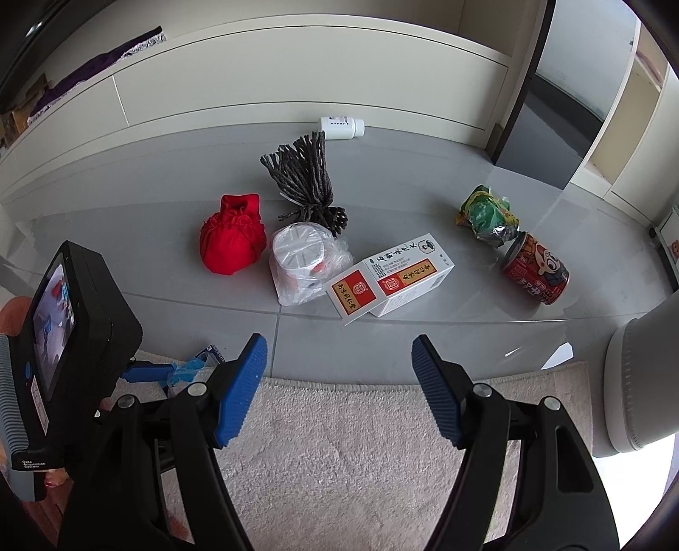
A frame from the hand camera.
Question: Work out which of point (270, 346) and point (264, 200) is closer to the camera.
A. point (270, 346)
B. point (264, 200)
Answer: A

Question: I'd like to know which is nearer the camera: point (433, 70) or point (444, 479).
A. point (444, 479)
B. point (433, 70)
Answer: A

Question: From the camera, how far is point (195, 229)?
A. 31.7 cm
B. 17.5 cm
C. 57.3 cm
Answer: A

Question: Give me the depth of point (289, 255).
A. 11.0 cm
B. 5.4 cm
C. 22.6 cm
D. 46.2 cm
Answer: C

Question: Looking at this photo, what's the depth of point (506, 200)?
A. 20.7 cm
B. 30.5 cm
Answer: B

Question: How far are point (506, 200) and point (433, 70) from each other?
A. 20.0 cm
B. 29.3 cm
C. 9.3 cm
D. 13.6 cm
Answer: B

